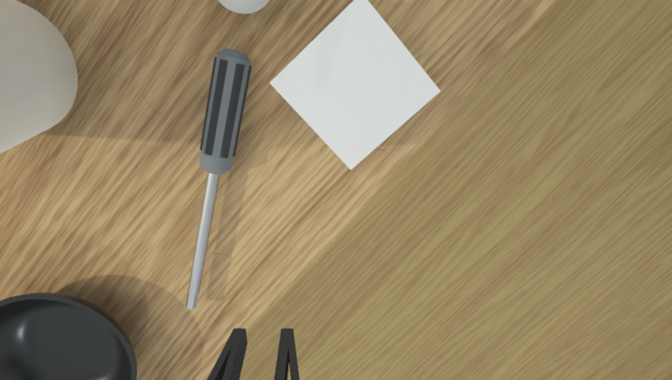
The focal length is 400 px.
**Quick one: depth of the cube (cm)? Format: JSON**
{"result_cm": 15.7}

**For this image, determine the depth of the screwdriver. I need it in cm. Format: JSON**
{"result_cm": 19.4}

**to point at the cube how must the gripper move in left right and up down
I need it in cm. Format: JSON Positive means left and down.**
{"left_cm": -3.1, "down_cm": -6.2}

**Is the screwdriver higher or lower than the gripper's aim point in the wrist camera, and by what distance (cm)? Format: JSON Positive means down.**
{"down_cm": -2.6}

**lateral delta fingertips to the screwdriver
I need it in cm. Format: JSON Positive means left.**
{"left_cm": 3.3}

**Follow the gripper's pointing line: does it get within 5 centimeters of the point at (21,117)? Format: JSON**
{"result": false}

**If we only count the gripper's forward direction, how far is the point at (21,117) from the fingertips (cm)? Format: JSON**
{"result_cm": 6.4}

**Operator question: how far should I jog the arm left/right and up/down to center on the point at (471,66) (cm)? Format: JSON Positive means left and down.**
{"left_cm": -9.2, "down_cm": -5.8}

